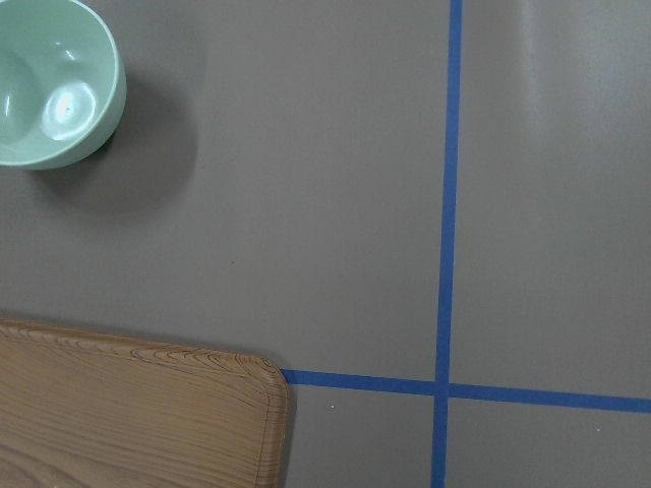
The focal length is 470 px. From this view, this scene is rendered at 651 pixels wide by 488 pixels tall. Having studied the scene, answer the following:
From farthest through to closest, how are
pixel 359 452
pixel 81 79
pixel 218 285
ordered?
1. pixel 81 79
2. pixel 218 285
3. pixel 359 452

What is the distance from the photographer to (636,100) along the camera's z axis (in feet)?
1.234

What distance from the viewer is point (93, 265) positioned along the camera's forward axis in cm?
36.7

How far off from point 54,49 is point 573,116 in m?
0.419

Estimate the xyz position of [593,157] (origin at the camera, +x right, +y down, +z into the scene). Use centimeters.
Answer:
(20.9, -7.0, 36.9)

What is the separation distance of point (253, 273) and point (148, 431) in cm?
13.5

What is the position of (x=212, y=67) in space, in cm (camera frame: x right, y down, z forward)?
(-9.5, -14.9, 39.4)

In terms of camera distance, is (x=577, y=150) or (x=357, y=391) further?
(x=577, y=150)

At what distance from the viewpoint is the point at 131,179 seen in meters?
0.379

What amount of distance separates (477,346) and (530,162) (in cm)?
14.9

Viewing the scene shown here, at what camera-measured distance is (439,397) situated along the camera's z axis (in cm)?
34.2

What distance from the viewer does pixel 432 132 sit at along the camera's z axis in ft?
1.237

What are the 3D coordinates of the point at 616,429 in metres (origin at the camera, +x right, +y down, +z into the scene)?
(0.206, 0.130, 0.334)

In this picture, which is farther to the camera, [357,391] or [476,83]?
[476,83]

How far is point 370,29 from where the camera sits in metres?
0.395

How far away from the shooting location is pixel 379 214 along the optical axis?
367 mm

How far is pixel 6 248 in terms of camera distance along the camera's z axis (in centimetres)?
37.2

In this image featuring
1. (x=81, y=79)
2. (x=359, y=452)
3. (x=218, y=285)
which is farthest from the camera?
(x=81, y=79)

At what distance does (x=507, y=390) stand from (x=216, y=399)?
209mm

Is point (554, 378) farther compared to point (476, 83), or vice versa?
point (476, 83)

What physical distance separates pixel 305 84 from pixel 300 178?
8.0 centimetres

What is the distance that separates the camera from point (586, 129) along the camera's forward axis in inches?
14.69

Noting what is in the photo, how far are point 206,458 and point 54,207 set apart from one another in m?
0.228
